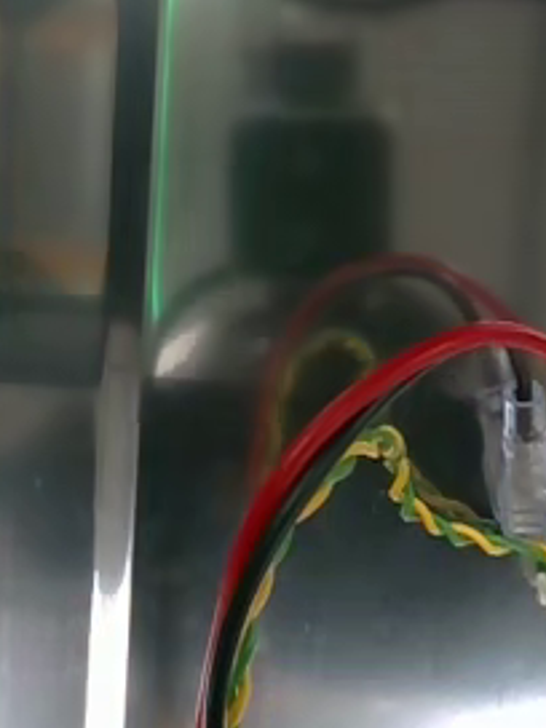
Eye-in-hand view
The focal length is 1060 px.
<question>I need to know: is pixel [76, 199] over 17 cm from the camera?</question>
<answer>nope</answer>
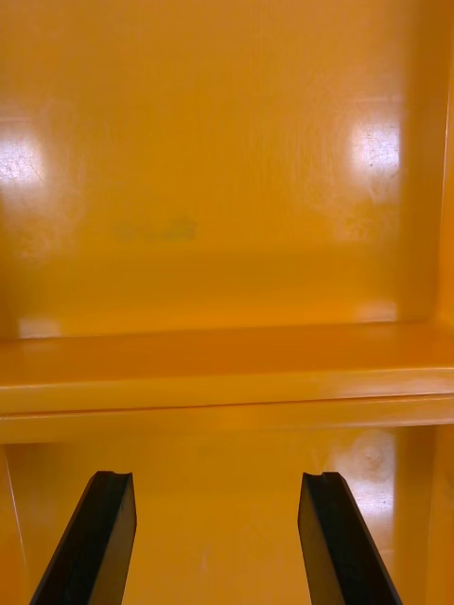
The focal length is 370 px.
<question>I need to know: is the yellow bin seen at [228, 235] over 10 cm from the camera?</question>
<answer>yep</answer>
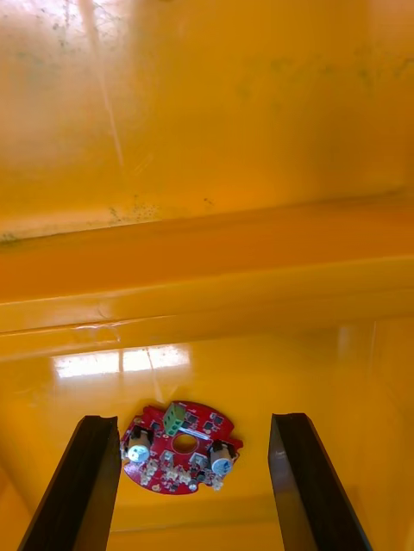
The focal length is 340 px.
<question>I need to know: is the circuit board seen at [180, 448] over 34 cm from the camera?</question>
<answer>nope</answer>
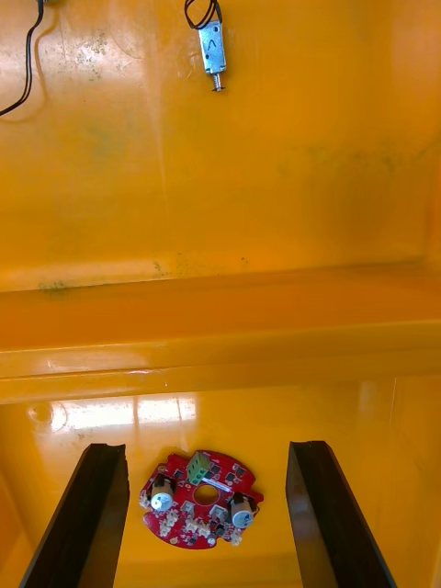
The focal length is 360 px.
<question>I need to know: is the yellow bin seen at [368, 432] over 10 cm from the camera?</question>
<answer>yep</answer>
